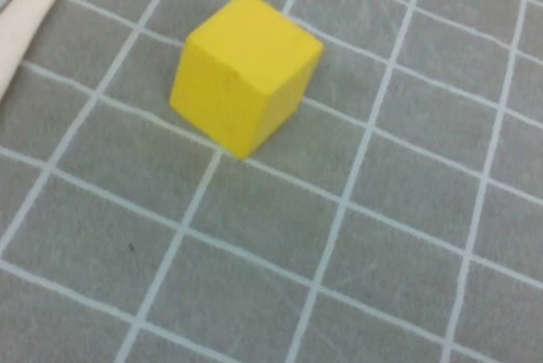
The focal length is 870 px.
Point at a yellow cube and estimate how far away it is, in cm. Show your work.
Pixel: (248, 62)
Opposite edges: (201, 129), (284, 15)
Apparent size = √((284 - 201)² + (129 - 15)²) = 141 px
Actual size ≈ 4.9 cm
Depth = focal length × actual size / apparent size = 870 × 4.9 / 141 = 30.2 cm
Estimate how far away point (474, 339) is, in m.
0.296
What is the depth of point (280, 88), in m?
0.288
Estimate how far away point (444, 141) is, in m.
0.342
